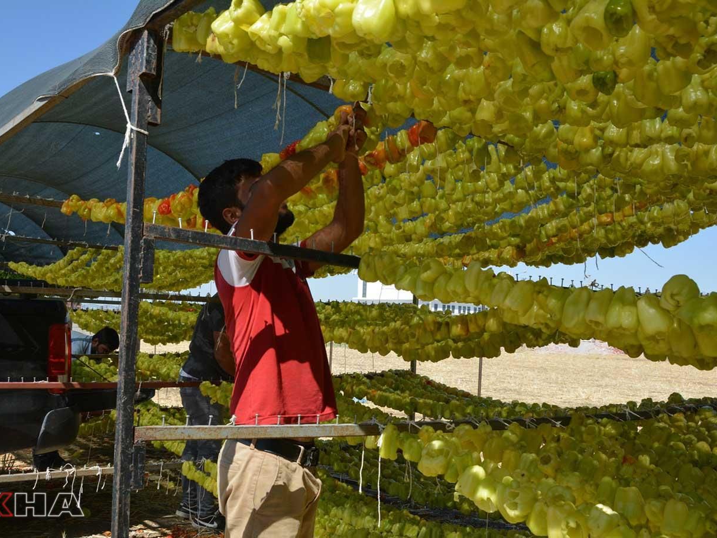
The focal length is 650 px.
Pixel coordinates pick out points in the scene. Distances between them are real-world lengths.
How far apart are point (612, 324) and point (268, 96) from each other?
141 inches

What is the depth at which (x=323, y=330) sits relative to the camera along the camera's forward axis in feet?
12.8

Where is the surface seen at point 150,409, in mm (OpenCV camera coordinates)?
(-1863, 1257, 5744)

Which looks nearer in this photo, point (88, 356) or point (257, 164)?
point (257, 164)

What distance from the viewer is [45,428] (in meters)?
4.13

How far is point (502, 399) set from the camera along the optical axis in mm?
13157

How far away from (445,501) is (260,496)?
2.14 m

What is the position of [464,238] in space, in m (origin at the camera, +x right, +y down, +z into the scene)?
(0.72, -0.21, 4.39)

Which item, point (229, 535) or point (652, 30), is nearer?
point (652, 30)

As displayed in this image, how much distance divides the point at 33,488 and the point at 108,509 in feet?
2.04

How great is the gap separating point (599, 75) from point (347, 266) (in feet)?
3.56

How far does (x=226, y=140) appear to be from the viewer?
5668mm

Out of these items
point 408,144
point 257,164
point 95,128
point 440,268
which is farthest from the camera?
point 95,128

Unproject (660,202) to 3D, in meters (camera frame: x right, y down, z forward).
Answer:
(1.74, -0.38, 3.75)

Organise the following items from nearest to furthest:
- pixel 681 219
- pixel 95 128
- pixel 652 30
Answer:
pixel 652 30 → pixel 681 219 → pixel 95 128

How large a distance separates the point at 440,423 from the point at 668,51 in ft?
4.44

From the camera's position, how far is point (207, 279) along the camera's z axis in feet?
25.6

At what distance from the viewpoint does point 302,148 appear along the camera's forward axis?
2.87 meters

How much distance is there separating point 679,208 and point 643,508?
2.29 metres

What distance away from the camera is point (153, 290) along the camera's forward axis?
831cm

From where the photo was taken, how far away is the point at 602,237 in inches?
162

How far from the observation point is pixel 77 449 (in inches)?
283

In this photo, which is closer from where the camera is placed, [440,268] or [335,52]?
[335,52]
